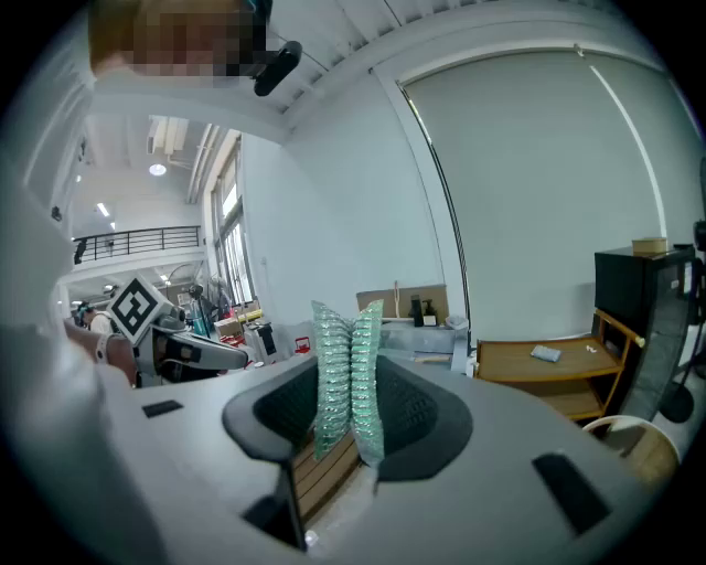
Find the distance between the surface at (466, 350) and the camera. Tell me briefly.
I'd say 527 mm.
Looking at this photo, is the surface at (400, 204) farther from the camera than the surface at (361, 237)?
no
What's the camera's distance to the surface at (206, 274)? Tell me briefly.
Looks like 4335 mm.
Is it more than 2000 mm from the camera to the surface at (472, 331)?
no
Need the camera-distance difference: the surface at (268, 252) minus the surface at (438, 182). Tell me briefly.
The surface at (268, 252) sits 1111 mm further back.
